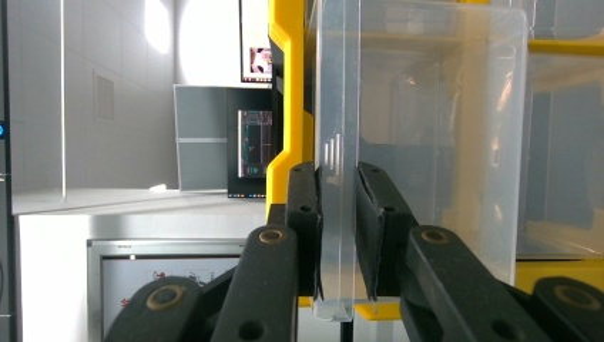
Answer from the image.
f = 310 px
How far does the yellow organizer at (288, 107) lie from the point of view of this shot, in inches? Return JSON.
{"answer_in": 5.9}

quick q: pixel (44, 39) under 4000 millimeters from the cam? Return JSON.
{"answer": true}

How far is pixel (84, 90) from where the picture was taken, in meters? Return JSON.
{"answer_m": 2.524}

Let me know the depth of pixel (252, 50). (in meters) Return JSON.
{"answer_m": 1.673}

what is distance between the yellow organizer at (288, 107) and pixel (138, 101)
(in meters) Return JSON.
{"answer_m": 3.501}

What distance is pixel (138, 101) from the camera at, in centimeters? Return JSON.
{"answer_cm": 315.0}

